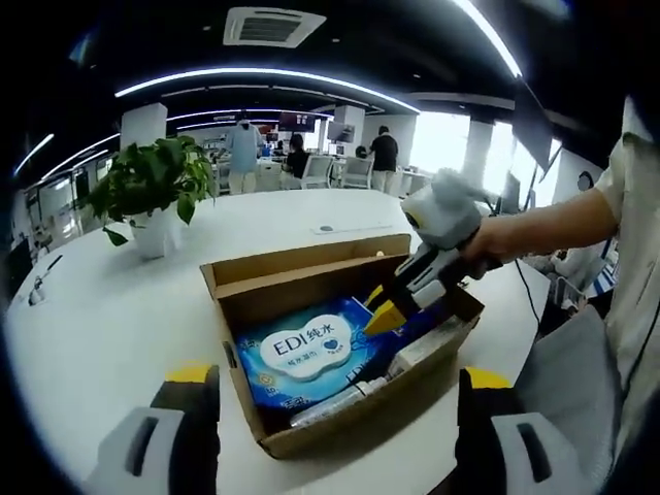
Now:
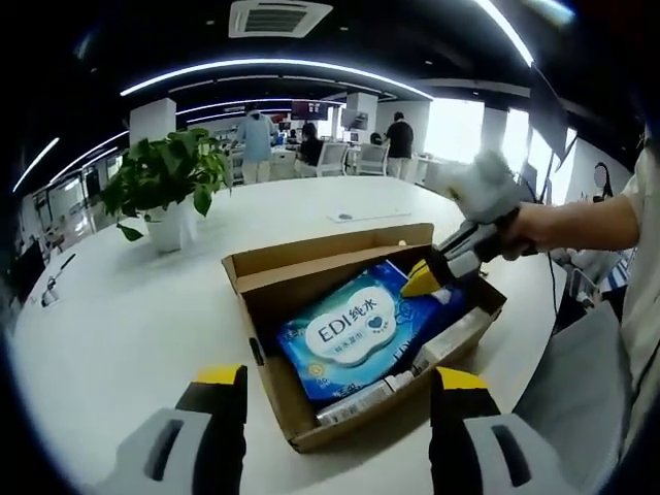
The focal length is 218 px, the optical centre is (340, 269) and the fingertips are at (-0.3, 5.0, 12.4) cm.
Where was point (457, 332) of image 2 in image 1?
[430, 341]
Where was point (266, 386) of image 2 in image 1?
[238, 387]
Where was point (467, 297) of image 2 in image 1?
[443, 306]
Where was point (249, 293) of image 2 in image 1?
[225, 299]
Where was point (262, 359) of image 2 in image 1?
[235, 362]
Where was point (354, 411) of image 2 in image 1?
[326, 415]
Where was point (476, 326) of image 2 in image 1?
[451, 334]
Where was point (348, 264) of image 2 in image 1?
[325, 272]
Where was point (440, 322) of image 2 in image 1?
[411, 333]
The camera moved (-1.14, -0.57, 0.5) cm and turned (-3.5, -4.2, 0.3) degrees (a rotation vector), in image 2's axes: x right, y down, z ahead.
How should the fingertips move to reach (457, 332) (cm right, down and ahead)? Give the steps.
Same point in image 1: (430, 341)
Lens distortion: too large to triangulate
Estimated depth ≈ 21.0 cm
Right of the camera ≈ 13.0 cm
Down from the camera ≈ 7.0 cm
From the fingertips = (right, down, depth) - fingertips = (13.0, 7.0, 21.0) - (-0.3, 5.0, 12.4) = (13.3, 2.0, 8.6) cm
Would the fingertips close on that exact spot? no
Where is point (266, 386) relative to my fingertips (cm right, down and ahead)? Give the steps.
Same point in image 1: (238, 387)
Lens distortion: too large to triangulate
Estimated depth ≈ 13.2 cm
Right of the camera ≈ -5.2 cm
Down from the camera ≈ 8.2 cm
From the fingertips = (right, down, depth) - fingertips = (-5.2, 8.2, 13.2) - (-0.3, 5.0, 12.4) = (-4.9, 3.2, 0.8) cm
Would the fingertips close on that exact spot? no
